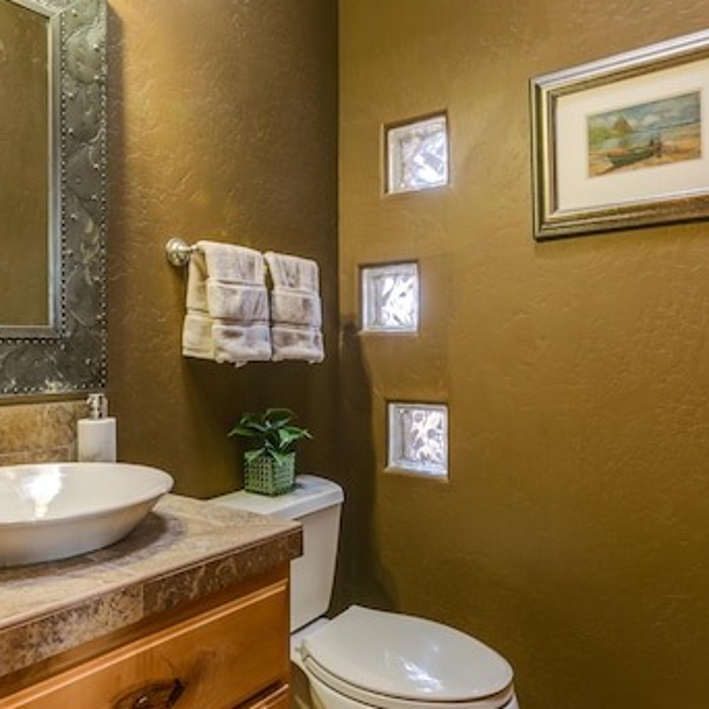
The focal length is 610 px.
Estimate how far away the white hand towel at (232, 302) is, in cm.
148.0
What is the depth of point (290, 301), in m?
1.65
